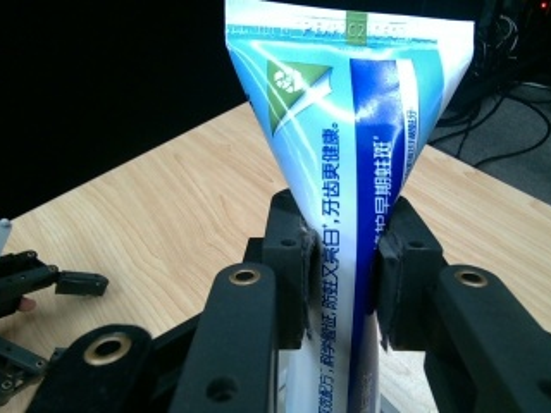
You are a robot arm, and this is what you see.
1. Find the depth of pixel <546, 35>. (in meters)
~1.500 meters
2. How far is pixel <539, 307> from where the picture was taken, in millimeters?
~287 millimeters
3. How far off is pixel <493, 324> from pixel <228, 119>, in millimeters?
~517 millimeters
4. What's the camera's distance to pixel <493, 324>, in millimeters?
~57 millimeters
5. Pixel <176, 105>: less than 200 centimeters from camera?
Yes
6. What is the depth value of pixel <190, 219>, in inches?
~16.3 inches
